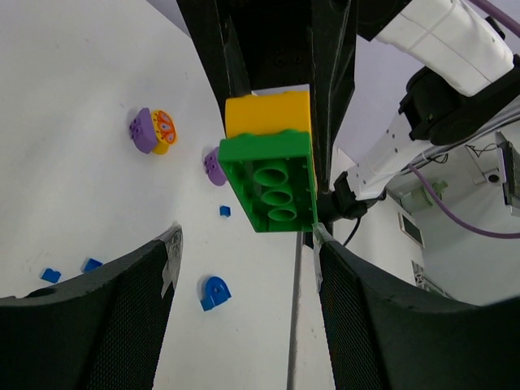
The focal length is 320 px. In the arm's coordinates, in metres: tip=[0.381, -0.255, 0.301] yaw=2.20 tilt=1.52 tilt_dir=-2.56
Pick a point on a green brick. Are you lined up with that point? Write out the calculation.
Green brick: at (271, 183)
Where the gripper would land if it went straight down: (246, 234)
Error right in the picture ≈ -0.014 m (as if seen from straight overhead; perspective puts the point's pixel right of the landing spot)
Error up in the picture ≈ 0.003 m
Picture right, in the arm's axes = (cos(yaw), sin(yaw)) = (cos(2.20), sin(2.20)) = (-0.589, 0.808)
Picture up, in the arm's axes = (-sin(yaw), cos(yaw)) = (-0.808, -0.589)
Move = error right × picture right + error up × picture up = -0.014 × (-0.589, 0.808) + 0.003 × (-0.808, -0.589) = (0.006, -0.013) m
Goal = tip + move = (0.381, -0.255) + (0.006, -0.013) = (0.387, -0.268) m
Length of the move = √(0.006² + (-0.013)²) = 0.014 m
Lined up (within 0.02 m)? 0.014 < 0.02, so yes
